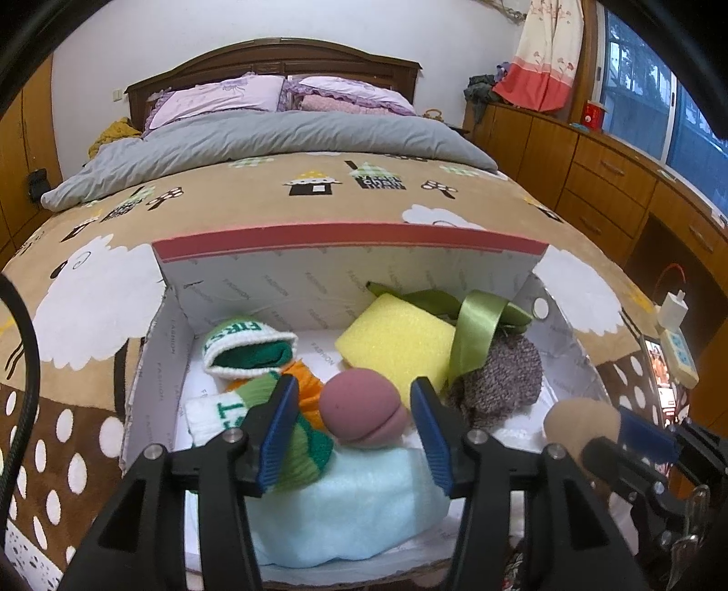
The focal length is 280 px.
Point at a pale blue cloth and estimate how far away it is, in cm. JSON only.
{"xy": [372, 501], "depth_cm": 10.8}
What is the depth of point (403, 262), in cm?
17.7
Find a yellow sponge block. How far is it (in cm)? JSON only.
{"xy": [395, 339], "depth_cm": 16.4}
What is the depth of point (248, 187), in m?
0.476
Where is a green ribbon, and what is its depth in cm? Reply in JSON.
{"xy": [483, 313], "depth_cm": 14.3}
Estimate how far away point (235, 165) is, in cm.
61.9
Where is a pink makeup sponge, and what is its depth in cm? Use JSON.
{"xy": [362, 411], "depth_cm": 12.0}
